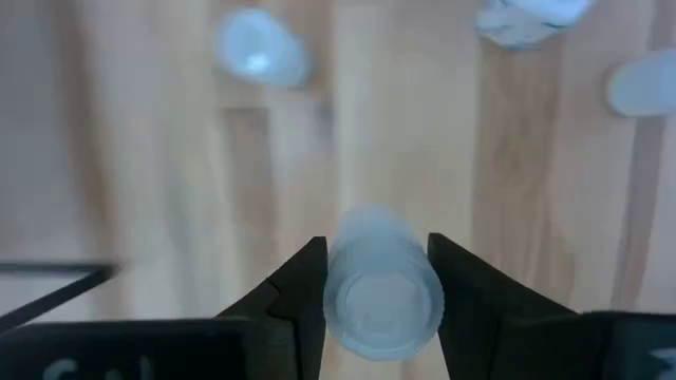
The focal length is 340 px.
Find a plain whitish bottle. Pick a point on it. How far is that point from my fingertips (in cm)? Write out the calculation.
Where the fingertips would meet: at (372, 253), depth ~ 11.0 cm
Plain whitish bottle: at (641, 83), depth ~ 19.4 cm
Ahead = object depth - fingertip depth = 19.4 - 11.0 = 8.4 cm
Right of the fingertips ~ 16.3 cm
Down from the fingertips ~ -8.2 cm
Distance = sqrt(ahead**2 + right**2 + down**2) = sqrt(8.4**2 + 16.3**2 + (-8.2)**2) = 20.1 cm
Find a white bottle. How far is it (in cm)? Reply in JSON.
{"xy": [261, 52], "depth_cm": 16.5}
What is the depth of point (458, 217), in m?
0.224
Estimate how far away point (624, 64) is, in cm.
19.4
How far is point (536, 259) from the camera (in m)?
0.222
